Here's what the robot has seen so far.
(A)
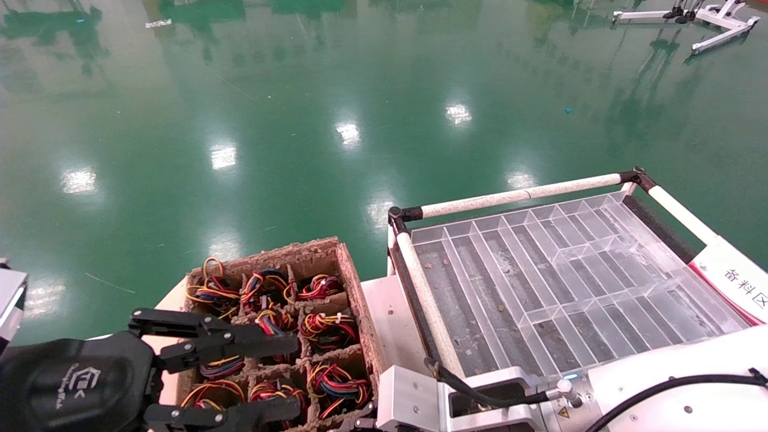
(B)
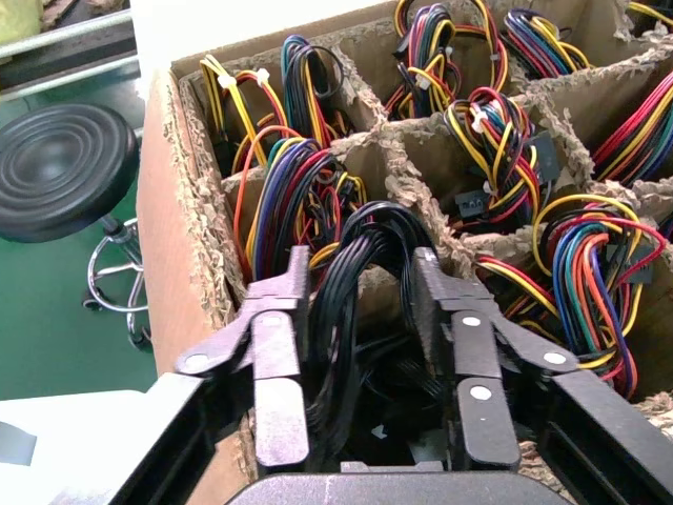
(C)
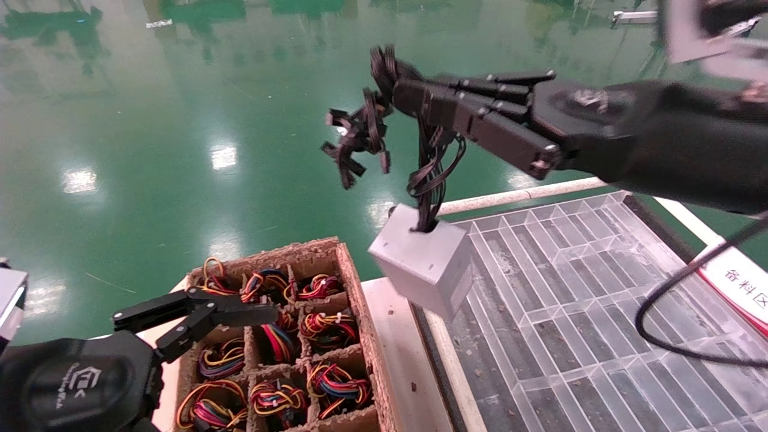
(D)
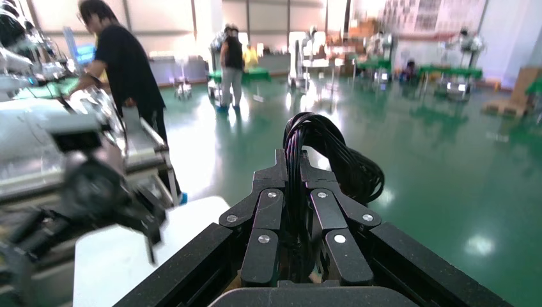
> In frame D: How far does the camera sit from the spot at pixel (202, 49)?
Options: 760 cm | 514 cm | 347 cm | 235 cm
514 cm
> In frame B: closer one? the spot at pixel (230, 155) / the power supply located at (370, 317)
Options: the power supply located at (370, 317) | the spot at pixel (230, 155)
the power supply located at (370, 317)
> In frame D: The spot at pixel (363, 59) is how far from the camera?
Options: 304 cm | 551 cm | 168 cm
551 cm
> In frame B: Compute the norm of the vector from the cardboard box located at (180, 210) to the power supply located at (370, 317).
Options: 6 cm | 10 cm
10 cm
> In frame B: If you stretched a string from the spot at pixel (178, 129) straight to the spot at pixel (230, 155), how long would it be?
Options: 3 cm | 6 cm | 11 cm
6 cm
